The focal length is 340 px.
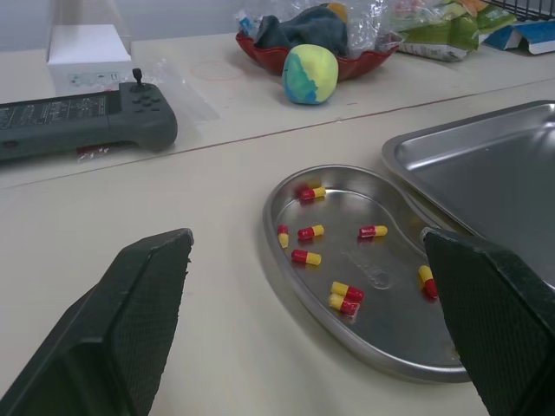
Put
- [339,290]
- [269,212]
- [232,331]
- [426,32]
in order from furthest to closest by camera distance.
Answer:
[426,32], [269,212], [339,290], [232,331]

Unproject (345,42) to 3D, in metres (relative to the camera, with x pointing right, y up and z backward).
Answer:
(0.090, 0.229, -0.459)

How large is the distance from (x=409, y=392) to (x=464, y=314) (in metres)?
0.103

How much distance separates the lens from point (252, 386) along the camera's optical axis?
0.526ft

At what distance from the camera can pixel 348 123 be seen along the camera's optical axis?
0.389 m

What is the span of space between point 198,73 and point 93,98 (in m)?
0.198

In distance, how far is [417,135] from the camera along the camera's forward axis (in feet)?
1.062

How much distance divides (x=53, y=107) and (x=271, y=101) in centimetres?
23.5

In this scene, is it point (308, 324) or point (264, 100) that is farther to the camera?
point (264, 100)

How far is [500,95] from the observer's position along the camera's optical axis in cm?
47.1

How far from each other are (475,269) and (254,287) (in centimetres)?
14.8

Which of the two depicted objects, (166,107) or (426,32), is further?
(426,32)

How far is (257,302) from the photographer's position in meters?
0.199

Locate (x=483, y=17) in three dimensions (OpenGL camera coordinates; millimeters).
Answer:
(335, 317, -551)

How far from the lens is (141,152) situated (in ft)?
1.067

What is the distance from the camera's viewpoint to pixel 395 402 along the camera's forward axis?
15.6 centimetres

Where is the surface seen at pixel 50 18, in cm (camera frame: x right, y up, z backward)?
(-23.2, 19.5, -34.1)

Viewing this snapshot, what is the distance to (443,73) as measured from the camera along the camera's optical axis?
1.765 feet

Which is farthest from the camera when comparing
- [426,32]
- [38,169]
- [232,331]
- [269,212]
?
[426,32]

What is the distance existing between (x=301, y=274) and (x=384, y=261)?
0.194 feet

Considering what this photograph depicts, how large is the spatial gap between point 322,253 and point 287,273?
4.8cm

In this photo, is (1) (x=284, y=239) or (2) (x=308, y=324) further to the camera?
(1) (x=284, y=239)

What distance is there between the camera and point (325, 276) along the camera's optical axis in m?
0.220
